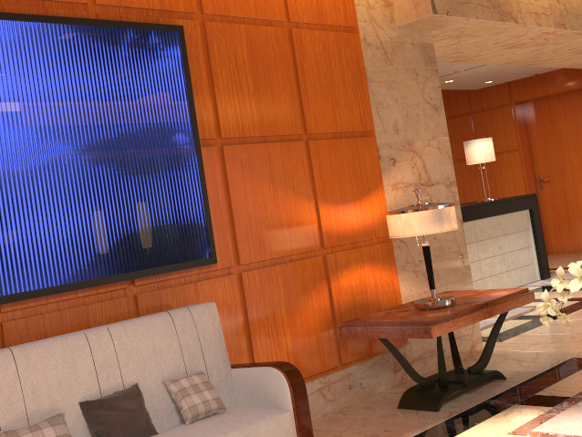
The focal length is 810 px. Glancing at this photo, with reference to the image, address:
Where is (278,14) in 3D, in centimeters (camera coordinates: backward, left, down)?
(-552, 8, -141)

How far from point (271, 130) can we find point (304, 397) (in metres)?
1.88

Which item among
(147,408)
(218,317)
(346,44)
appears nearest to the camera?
(147,408)

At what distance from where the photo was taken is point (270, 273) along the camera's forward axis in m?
5.21

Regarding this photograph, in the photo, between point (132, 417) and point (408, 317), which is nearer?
point (132, 417)

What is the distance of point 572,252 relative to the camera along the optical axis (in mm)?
14047

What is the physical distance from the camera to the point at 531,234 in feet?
36.0

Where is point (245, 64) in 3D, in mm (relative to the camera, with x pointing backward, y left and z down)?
(-5247, 296, -1011)

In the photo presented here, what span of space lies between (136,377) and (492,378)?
2.85m

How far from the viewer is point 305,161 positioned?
219 inches

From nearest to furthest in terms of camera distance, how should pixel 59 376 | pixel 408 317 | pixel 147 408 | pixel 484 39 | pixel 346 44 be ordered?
pixel 59 376 < pixel 147 408 < pixel 408 317 < pixel 346 44 < pixel 484 39

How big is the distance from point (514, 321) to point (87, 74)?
5.33m

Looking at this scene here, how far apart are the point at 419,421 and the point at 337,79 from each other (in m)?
2.44

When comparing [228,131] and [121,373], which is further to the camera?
[228,131]

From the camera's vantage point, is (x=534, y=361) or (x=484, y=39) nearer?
(x=534, y=361)

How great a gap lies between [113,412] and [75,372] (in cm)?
26

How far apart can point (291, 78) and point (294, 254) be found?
4.00ft

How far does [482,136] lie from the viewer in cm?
1453

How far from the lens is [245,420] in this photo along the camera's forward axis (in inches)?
160

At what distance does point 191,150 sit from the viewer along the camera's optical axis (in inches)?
188

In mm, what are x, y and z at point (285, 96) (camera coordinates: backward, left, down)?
(-5492, 35, -835)

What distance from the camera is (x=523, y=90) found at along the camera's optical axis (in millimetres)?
13900

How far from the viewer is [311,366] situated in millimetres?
5392
